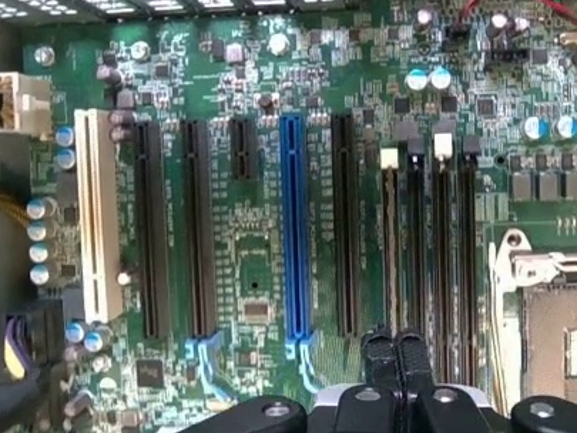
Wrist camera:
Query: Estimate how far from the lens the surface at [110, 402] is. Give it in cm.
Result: 26 cm, roughly.
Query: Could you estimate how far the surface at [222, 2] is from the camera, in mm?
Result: Depth: 218 mm.
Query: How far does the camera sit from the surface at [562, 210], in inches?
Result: Close to 9 in.
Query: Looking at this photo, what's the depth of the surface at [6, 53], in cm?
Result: It's about 25 cm away.
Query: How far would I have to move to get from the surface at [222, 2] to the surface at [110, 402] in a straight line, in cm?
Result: approx 18 cm
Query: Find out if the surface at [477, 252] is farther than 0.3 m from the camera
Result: No
